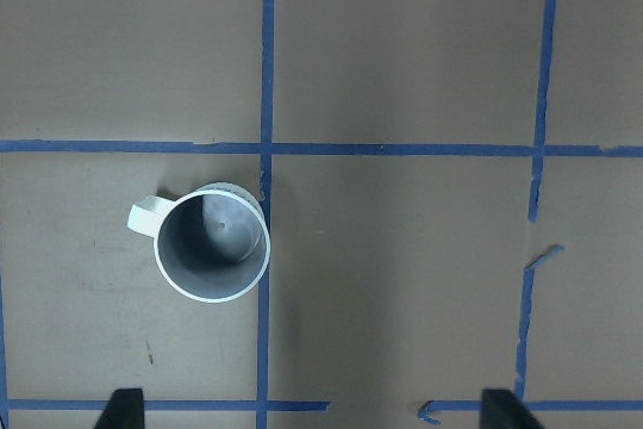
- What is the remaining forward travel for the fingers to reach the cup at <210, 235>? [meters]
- Close to 0.328 meters.
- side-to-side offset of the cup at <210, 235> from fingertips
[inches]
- For the cup at <210, 235>: 2.5 inches to the left.
